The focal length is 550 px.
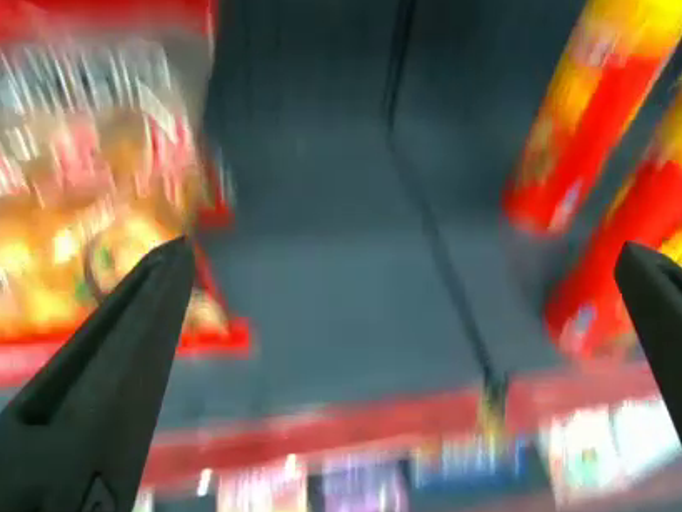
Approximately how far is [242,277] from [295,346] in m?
0.068

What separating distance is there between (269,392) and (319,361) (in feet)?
0.125

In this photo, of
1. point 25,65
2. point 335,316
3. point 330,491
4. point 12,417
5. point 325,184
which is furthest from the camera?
point 330,491

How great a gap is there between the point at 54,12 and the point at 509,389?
1.147 ft

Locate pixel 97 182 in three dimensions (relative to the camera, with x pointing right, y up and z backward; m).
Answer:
(-0.136, 0.041, -0.316)

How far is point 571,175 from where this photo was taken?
1.333 ft

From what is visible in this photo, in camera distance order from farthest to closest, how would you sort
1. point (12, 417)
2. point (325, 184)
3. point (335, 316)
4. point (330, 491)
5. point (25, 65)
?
point (330, 491) > point (325, 184) > point (335, 316) > point (25, 65) > point (12, 417)

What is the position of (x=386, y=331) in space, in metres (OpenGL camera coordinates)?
(0.032, -0.052, -0.373)

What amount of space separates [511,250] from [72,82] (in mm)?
321

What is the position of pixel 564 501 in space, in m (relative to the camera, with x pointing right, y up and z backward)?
(0.303, -0.331, -0.709)

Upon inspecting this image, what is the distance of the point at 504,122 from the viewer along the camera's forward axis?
0.536 metres

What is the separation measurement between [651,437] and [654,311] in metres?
0.801

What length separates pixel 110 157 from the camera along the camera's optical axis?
1.045 feet

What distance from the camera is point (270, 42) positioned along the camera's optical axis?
1.524ft

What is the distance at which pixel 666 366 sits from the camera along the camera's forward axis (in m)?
0.106

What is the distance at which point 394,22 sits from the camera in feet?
1.541

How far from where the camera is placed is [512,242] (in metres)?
0.438

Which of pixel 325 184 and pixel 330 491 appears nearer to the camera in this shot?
pixel 325 184

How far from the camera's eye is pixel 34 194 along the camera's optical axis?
0.317 m

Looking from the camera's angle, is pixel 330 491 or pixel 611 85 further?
pixel 330 491

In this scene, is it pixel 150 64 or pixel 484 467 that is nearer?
pixel 150 64

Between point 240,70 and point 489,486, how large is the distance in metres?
0.587

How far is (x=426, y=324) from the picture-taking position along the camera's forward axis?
379 millimetres
